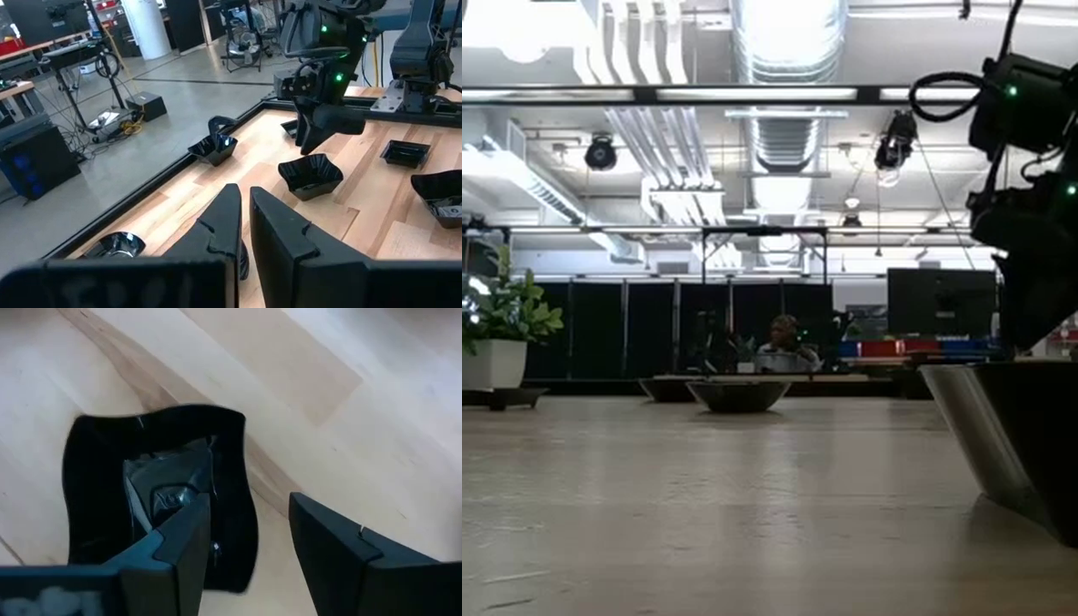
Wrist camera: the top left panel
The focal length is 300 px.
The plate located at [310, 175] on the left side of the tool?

nope

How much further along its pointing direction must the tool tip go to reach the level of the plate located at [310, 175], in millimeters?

Roughly 354 millimeters.

